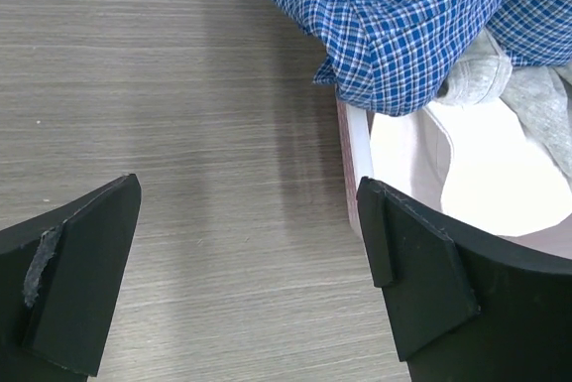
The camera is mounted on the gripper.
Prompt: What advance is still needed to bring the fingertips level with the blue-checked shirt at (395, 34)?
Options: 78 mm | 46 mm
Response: 78 mm

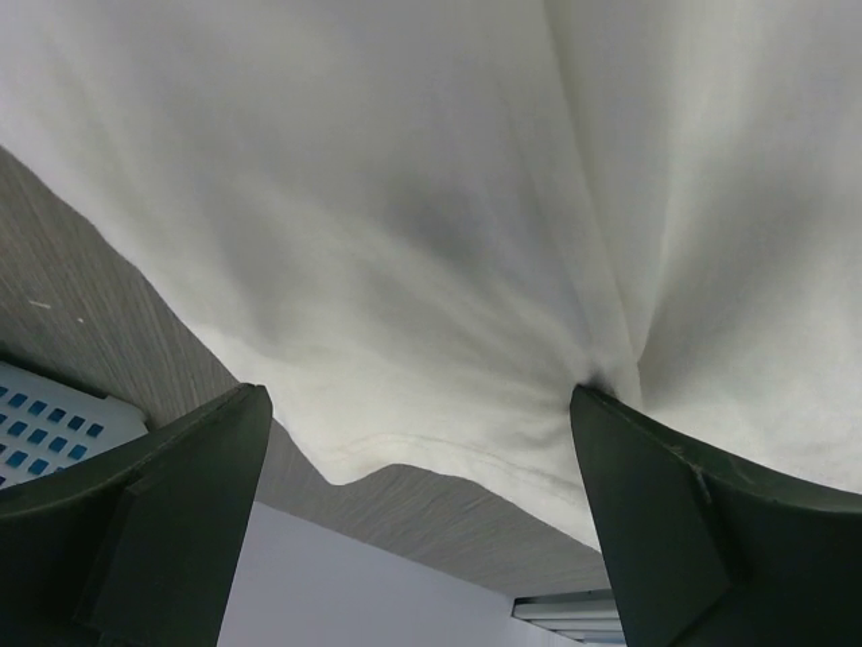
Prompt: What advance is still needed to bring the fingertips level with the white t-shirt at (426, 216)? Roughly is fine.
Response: 12 mm

